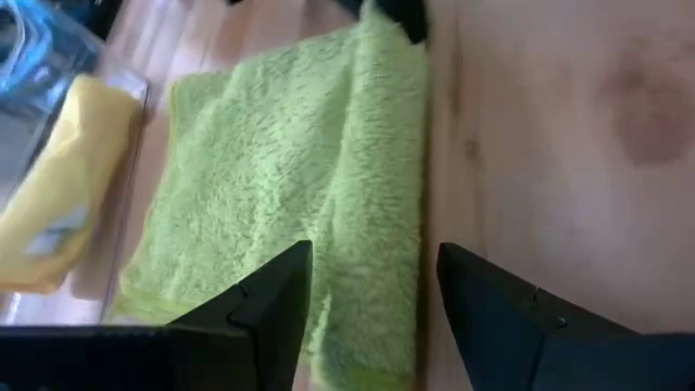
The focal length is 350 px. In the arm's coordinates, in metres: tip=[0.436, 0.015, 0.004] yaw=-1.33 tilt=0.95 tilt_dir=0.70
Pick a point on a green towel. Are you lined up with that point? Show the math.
Green towel: pixel (295, 164)
Where the gripper would land, going straight down: (382, 261)
Offset right in the picture ≈ -0.039 m
Offset up in the picture ≈ 0.048 m
Picture right, in the arm's axes = (cos(yaw), sin(yaw)) = (cos(-1.33), sin(-1.33)) = (0.238, -0.971)
Picture up, in the arm's axes = (-sin(yaw), cos(yaw)) = (0.971, 0.238)
Move = offset right * picture right + offset up * picture up = -0.039 * (0.238, -0.971) + 0.048 * (0.971, 0.238) = (0.037, 0.049) m
Goal = tip + move = (0.436, 0.015) + (0.037, 0.049) = (0.473, 0.064) m
Length of the move = sqrt(0.037^2 + 0.049^2) = 0.061 m
Lined up (within 0.02 m)? 0.061 >= 0.02, so no
